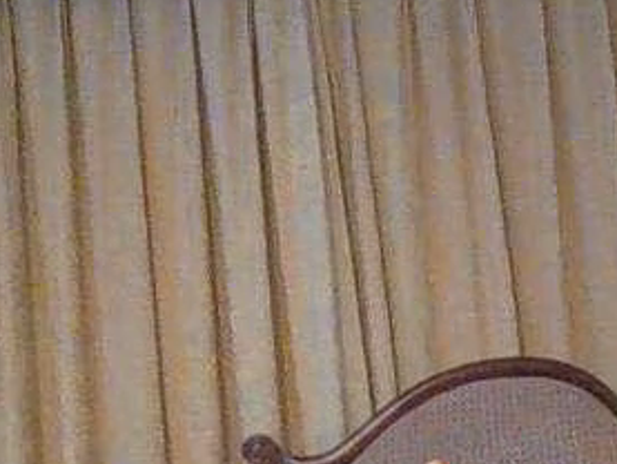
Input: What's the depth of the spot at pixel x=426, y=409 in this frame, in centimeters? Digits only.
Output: 175.7
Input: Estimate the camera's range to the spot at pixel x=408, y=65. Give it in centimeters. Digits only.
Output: 248.2
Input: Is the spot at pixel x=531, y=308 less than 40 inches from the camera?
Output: no
